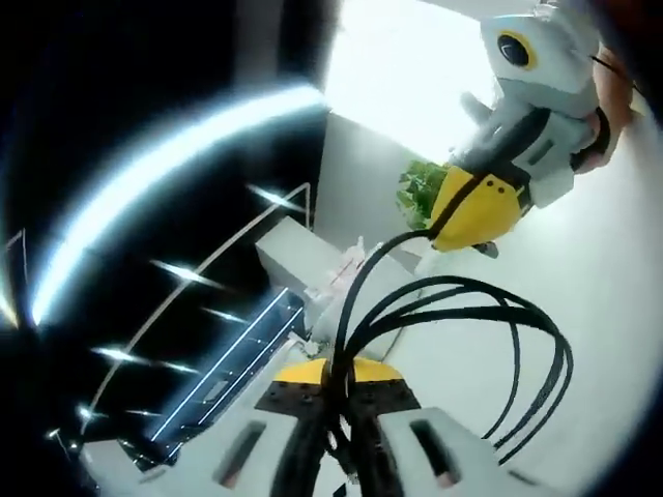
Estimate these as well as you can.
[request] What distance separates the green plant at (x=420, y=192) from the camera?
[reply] I'd estimate 81.3 cm.
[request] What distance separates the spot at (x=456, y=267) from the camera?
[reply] I'd estimate 55.6 cm.
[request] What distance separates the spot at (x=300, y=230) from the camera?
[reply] I'd estimate 330.9 cm.
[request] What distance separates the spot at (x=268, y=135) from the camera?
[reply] I'd estimate 227.0 cm.
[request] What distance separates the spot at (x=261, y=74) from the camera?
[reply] I'd estimate 158.5 cm.
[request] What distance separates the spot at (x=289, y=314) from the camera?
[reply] I'd estimate 516.2 cm.
